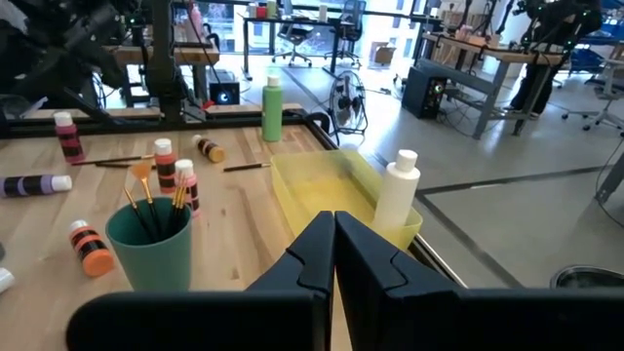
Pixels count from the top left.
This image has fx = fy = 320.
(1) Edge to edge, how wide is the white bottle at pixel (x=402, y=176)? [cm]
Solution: Probably around 4.7 cm.
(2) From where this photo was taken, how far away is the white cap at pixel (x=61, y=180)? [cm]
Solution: Estimated at 55.0 cm.
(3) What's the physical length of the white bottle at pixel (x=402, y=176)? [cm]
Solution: close to 12.7 cm
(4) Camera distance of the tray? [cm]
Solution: Around 67.7 cm.
